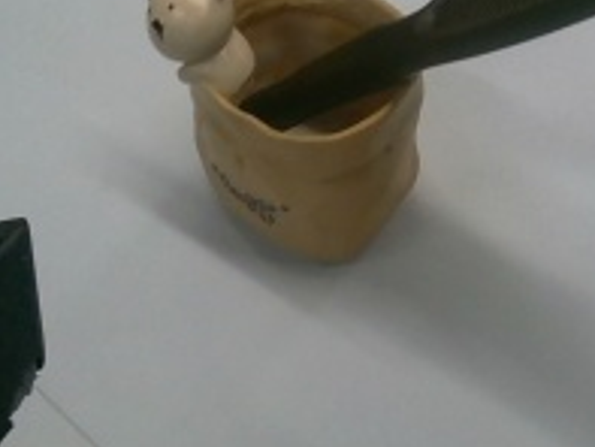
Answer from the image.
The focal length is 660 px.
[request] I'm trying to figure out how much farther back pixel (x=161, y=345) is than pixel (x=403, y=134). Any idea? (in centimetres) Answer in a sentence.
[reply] The gap is 3.2 centimeters.
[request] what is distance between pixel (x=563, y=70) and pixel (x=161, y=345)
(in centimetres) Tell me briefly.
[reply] Approximately 20.8 centimeters.
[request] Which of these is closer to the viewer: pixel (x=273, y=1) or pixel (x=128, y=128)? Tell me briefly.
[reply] Closer: pixel (x=273, y=1)
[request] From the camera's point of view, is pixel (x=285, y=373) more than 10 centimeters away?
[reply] yes
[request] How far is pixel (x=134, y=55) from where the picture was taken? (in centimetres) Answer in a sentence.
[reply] The depth is 32.6 centimeters.
